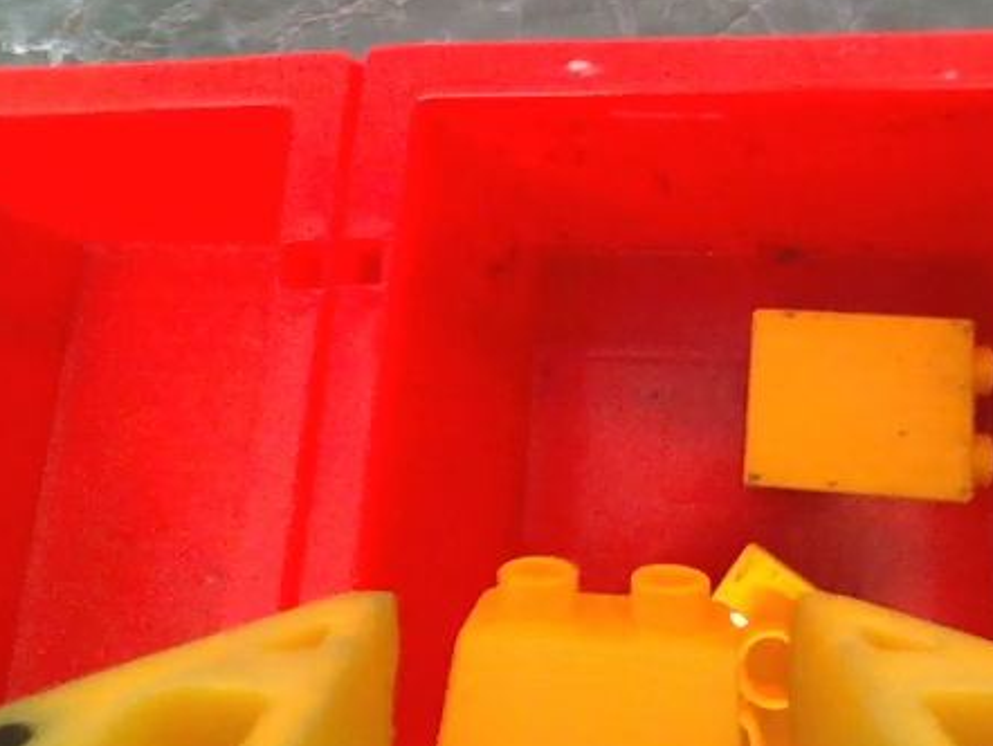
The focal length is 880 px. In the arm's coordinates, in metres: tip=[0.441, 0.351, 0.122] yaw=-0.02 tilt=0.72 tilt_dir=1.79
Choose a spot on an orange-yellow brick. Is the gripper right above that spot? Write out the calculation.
Orange-yellow brick: pixel (594, 726)
Spot straight below the gripper: (600, 634)
Error right in the picture: about 0.000 m
Error up in the picture: about -0.009 m
Picture right, in the arm's axes = (cos(yaw), sin(yaw)) = (cos(-0.02), sin(-0.02)) = (1.000, -0.020)
Picture up, in the arm's axes = (-sin(yaw), cos(yaw)) = (0.020, 1.000)
Move = error right * picture right + error up * picture up = 0.000 * (1.000, -0.020) + (-0.009) * (0.020, 1.000) = (0.000, -0.009) m
New position = tip + move = (0.441, 0.351) + (0.000, -0.009) = (0.441, 0.342) m
Length of the move = sqrt(0.000^2 + (-0.009)^2) = 0.009 m
Lined up (within 0.02 m)? 0.009 < 0.02, so yes
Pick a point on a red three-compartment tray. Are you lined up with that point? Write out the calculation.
Red three-compartment tray: pixel (767, 77)
Spot straight below the gripper: (600, 634)
Error right in the picture: about 0.021 m
Error up in the picture: about 0.072 m
Picture right, in the arm's axes = (cos(yaw), sin(yaw)) = (cos(-0.02), sin(-0.02)) = (1.000, -0.020)
Picture up, in the arm's axes = (-sin(yaw), cos(yaw)) = (0.020, 1.000)
Move = error right * picture right + error up * picture up = 0.021 * (1.000, -0.020) + 0.072 * (0.020, 1.000) = (0.022, 0.072) m
New position = tip + move = (0.441, 0.351) + (0.022, 0.072) = (0.463, 0.423) m
Length of the move = sqrt(0.022^2 + 0.072^2) = 0.075 m
Lined up (within 0.02 m)? 0.075 >= 0.02, so no
